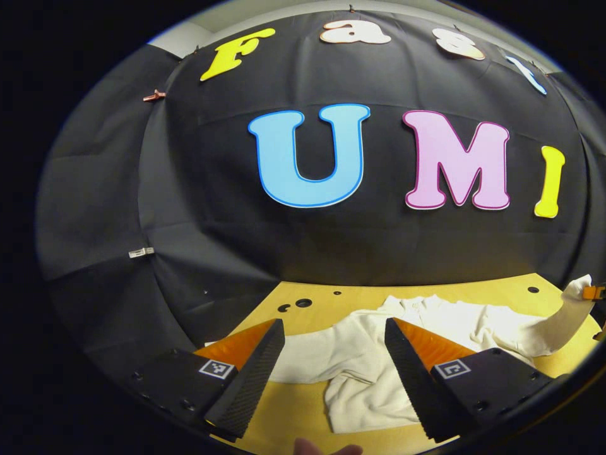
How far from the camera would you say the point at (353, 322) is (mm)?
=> 477
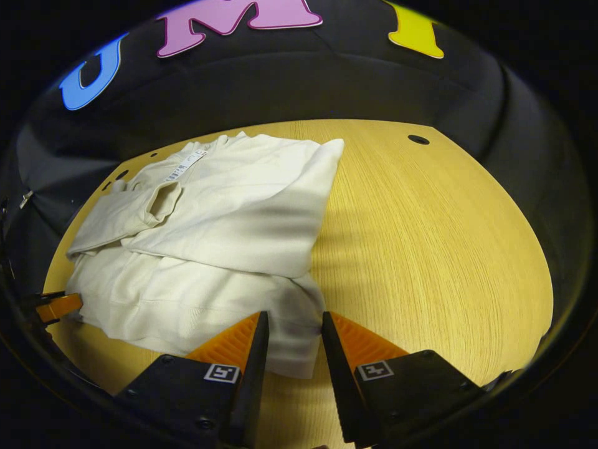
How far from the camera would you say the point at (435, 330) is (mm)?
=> 127
